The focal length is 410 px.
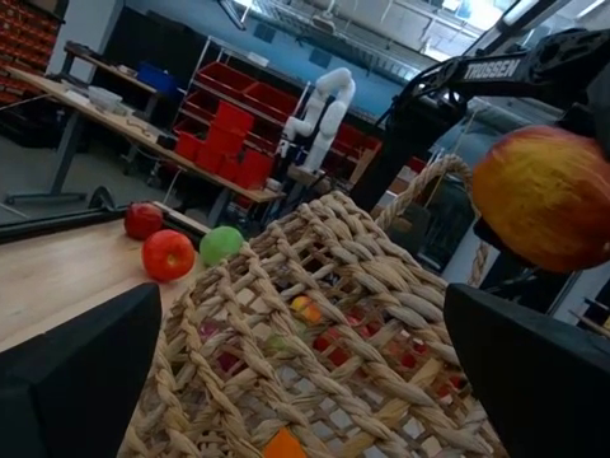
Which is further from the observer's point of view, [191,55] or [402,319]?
[191,55]

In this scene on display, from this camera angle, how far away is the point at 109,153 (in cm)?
385.5

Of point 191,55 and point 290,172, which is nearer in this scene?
point 290,172

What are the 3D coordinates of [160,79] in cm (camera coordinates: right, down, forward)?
(-151.2, -156.2, 419.3)

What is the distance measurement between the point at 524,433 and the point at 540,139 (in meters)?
0.22

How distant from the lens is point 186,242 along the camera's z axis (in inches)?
23.18

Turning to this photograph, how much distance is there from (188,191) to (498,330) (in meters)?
3.34

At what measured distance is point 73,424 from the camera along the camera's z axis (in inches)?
2.56

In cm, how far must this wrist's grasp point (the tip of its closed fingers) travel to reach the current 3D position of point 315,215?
12.4

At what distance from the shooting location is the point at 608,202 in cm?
22.8

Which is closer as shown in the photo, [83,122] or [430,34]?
[83,122]

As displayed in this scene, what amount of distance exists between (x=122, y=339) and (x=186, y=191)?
3.34 metres

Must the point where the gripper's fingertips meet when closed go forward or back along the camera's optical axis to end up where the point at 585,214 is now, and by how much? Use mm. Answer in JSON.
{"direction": "forward", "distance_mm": 125}

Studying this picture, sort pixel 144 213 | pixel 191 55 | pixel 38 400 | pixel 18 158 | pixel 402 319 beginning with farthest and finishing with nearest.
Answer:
pixel 191 55 → pixel 18 158 → pixel 144 213 → pixel 402 319 → pixel 38 400

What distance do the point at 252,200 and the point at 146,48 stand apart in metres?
3.27

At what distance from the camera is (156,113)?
425.6 cm

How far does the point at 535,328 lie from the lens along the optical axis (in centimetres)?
8.0

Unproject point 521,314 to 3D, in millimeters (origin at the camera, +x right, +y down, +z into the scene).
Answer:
(44, 18, 88)

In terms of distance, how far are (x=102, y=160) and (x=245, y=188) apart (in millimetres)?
2326

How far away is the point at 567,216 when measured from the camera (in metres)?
0.24

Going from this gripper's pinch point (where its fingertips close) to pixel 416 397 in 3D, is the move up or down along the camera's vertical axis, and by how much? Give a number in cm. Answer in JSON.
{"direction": "down", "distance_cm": 3.9}

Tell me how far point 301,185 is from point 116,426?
2.45 metres

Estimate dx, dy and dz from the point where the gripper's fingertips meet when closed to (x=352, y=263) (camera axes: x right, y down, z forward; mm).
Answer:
(20, -4, 82)

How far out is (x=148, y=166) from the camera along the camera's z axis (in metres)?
3.68

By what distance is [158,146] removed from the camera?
2.30 meters

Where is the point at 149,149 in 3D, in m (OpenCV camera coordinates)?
(-0.905, -0.461, 2.322)

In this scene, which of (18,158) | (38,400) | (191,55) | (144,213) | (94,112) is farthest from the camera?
(191,55)
